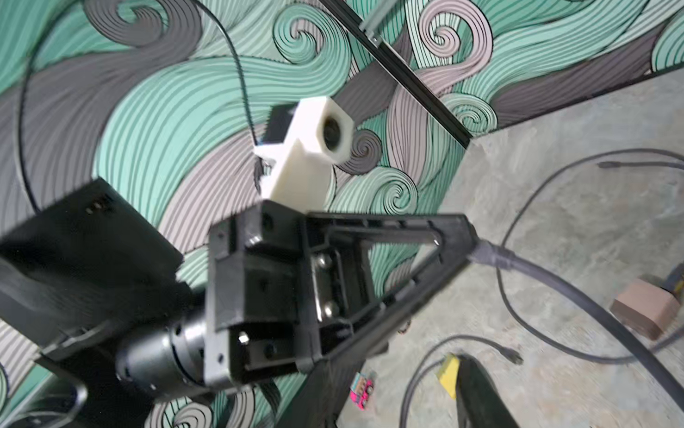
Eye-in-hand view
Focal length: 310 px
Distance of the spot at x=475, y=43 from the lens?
Roughly 23.6 inches.
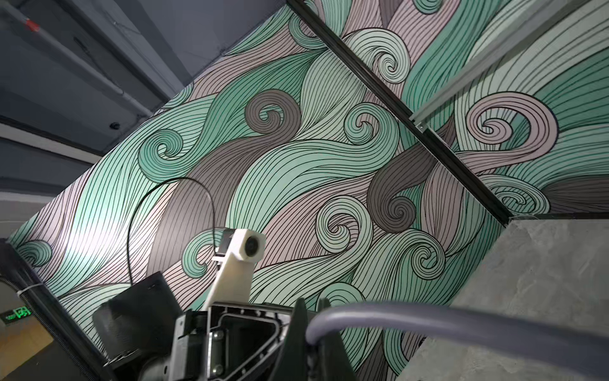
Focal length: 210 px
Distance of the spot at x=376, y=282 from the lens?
Roughly 23.3 inches.
